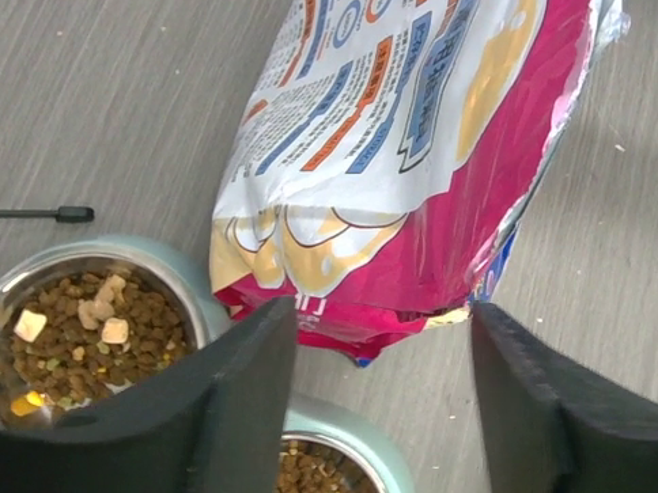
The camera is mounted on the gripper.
[request] Measured from the camera, is point (x=204, y=341) farther than point (x=181, y=366)? Reply YES or NO.
[reply] YES
[request] 900 millimetres — is point (x=71, y=266) closer than that to the camera? Reply YES or NO.
[reply] YES
[request] How long would a straight line from point (x=181, y=366) to point (x=204, y=341) be?
[reply] 251 millimetres
[request] I'd like to know the distance between point (x=205, y=361) and point (x=292, y=334).
[reply] 44 millimetres
[request] How much is the distance from point (x=71, y=266) to point (x=26, y=356)?
[reply] 58 millimetres
[request] What distance is point (x=601, y=254) from the camera at?
[reply] 432 millimetres
[request] What's the camera depth reading for point (x=26, y=356)?
[reply] 362 millimetres
